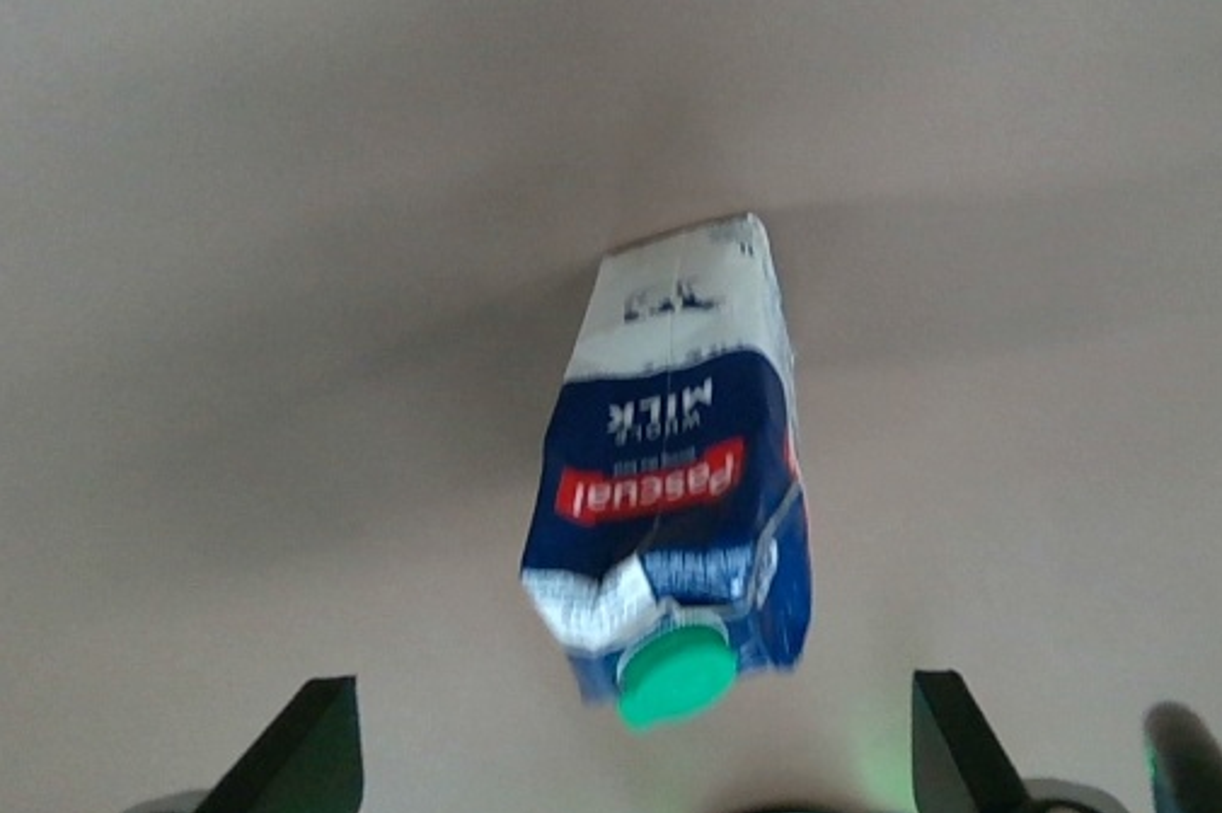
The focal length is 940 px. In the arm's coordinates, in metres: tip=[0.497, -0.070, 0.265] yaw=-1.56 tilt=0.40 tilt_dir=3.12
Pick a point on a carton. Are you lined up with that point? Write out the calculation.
Carton: pixel (681, 489)
Going straight down, the gripper lands at: (673, 179)
Error right in the image ~ 0.007 m
Error up in the image ~ -0.033 m
Image right, in the arm's axes = (cos(yaw), sin(yaw)) = (cos(-1.56), sin(-1.56)) = (0.011, -1.000)
Image up, in the arm's axes = (-sin(yaw), cos(yaw)) = (1.000, 0.011)
Move = error right * image right + error up * image up = 0.007 * (0.011, -1.000) + (-0.033) * (1.000, 0.011) = (-0.033, -0.007) m
Target = tip + move = (0.497, -0.070) + (-0.033, -0.007) = (0.464, -0.077) m
Length of the move = sqrt((-0.033)**2 + (-0.007)**2) = 0.034 m
Lined up (within 0.02 m)? 0.034 >= 0.02, so no
